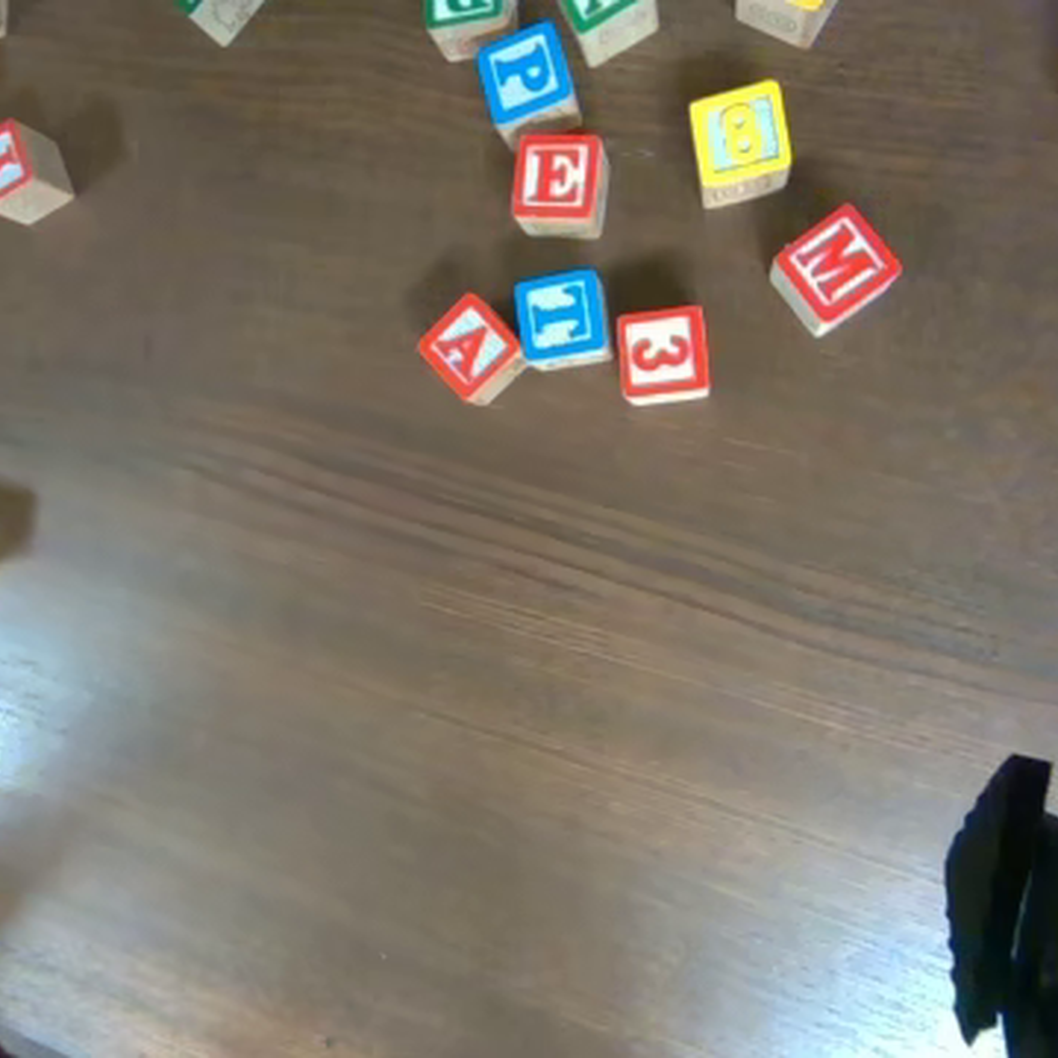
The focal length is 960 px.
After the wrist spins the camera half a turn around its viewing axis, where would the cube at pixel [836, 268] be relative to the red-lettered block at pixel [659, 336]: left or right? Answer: left
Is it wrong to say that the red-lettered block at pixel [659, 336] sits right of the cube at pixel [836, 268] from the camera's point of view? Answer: yes
